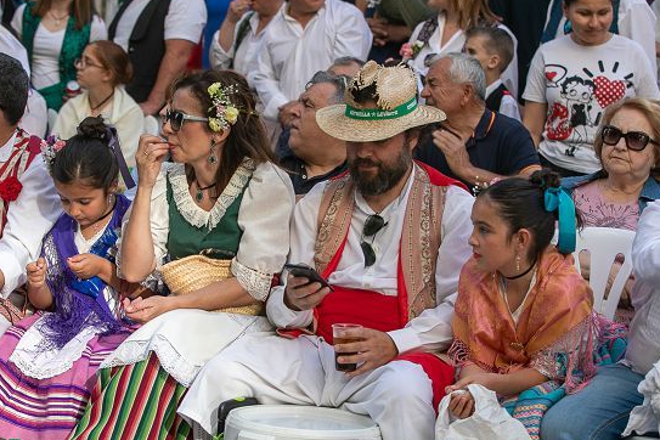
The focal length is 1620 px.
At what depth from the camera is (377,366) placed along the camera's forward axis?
4.85 metres

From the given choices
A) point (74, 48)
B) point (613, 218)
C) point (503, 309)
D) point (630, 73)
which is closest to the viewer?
point (503, 309)

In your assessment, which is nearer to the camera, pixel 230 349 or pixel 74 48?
pixel 230 349

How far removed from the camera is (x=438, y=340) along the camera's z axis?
4.97 m

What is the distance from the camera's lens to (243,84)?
5.44m

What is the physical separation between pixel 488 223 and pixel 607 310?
0.89 metres

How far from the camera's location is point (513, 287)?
4.84m

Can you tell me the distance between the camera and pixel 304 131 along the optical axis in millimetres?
5934

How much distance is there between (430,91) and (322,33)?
171 cm

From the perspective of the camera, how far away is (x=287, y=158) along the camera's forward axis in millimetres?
6707

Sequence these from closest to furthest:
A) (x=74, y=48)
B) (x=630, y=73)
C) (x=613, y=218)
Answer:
1. (x=613, y=218)
2. (x=630, y=73)
3. (x=74, y=48)

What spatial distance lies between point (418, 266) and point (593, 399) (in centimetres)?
72

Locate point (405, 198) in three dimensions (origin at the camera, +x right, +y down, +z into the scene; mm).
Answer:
(239, -68, 5174)

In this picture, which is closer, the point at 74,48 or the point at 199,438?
the point at 199,438

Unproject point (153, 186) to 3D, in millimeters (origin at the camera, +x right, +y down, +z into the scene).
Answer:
(-590, -112, 5398)

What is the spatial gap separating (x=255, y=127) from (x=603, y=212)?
1.28 meters

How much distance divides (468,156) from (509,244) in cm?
150

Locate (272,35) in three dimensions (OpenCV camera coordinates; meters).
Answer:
(-0.28, -0.90, 7.90)

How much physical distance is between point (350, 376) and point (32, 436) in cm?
104

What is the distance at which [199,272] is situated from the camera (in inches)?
210

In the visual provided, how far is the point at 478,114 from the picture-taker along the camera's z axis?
6.21m

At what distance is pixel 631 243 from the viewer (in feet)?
17.9

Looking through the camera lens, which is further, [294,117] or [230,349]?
[294,117]
